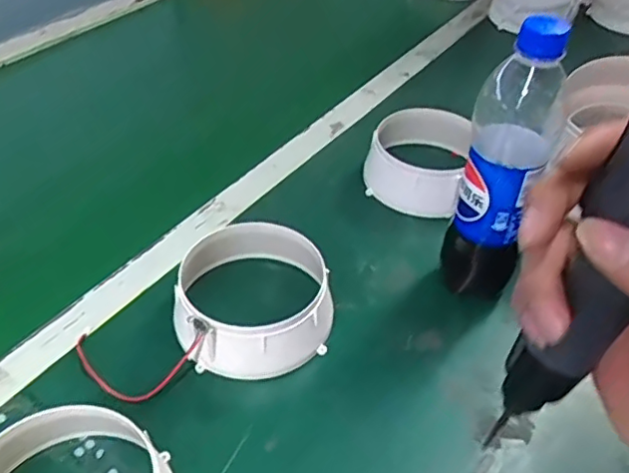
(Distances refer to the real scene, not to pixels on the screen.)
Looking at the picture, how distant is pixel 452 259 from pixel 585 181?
32.0 centimetres

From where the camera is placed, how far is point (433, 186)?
1.978ft

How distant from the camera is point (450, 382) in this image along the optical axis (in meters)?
0.48

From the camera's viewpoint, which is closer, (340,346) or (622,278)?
(622,278)

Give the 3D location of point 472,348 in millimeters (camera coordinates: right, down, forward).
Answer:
(128, 91, 504)

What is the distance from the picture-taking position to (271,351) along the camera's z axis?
462 millimetres

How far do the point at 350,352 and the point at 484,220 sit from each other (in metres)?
0.15

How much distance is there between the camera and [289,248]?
0.52m

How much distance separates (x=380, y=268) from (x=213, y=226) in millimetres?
166

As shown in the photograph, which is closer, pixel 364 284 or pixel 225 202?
pixel 364 284

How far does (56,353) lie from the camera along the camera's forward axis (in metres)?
0.48

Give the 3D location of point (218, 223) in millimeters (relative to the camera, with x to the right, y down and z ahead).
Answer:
(-92, -13, 604)

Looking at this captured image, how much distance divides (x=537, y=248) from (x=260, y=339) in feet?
0.87

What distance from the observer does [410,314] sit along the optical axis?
0.53 meters

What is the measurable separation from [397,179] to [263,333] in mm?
240

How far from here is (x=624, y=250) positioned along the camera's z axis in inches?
7.96

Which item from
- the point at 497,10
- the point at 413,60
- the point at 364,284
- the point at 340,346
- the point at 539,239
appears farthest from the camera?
the point at 497,10

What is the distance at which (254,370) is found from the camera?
0.47 metres

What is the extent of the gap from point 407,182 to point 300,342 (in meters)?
0.22

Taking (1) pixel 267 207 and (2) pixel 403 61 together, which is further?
(2) pixel 403 61

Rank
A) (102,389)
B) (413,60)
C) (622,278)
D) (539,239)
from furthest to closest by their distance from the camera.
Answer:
(413,60) → (102,389) → (539,239) → (622,278)

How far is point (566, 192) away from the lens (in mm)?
232

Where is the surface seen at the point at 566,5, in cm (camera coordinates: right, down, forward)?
(36.0, -32.9, 88.4)
